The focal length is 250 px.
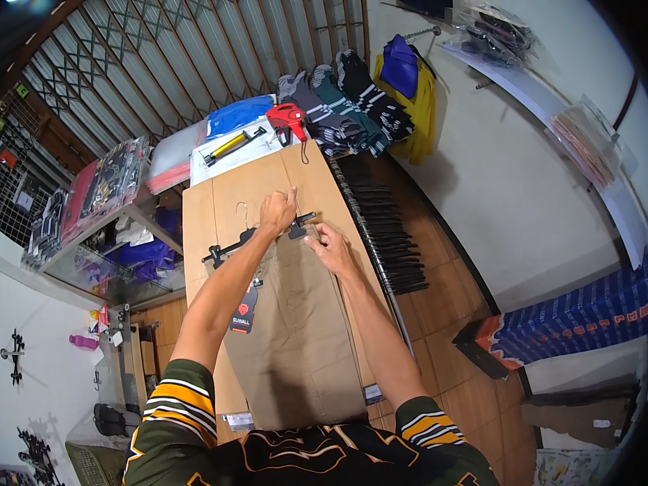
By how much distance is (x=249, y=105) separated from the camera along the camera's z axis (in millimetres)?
971

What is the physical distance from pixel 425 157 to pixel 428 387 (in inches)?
55.90

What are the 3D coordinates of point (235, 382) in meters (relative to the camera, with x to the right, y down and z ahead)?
(-0.203, 0.332, 0.495)

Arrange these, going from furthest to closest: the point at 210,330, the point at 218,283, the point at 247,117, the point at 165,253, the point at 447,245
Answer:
the point at 447,245 → the point at 165,253 → the point at 247,117 → the point at 218,283 → the point at 210,330

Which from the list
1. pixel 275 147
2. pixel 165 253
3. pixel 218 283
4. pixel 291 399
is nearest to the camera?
pixel 218 283

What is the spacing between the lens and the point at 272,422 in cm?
44.8

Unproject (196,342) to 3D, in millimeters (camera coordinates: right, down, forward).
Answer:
(-164, 130, 274)

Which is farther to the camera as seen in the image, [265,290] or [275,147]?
[275,147]

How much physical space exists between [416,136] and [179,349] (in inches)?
58.04

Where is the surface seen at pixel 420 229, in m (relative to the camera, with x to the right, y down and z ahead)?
(0.677, -0.094, 1.653)

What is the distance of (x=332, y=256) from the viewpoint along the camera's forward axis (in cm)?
52.8

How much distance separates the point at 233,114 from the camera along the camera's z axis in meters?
0.982

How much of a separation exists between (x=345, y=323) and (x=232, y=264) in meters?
0.278

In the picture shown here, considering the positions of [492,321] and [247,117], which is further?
[492,321]

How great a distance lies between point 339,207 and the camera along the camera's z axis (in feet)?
2.179

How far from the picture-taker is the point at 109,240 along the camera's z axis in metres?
0.961

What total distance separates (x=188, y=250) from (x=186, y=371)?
52.4 cm

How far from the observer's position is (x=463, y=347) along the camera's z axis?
1251 mm

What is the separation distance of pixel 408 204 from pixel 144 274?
1831mm

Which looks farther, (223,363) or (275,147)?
(275,147)

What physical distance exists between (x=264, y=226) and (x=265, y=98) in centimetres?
81.3

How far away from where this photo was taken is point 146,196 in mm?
935

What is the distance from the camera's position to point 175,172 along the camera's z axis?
895 mm
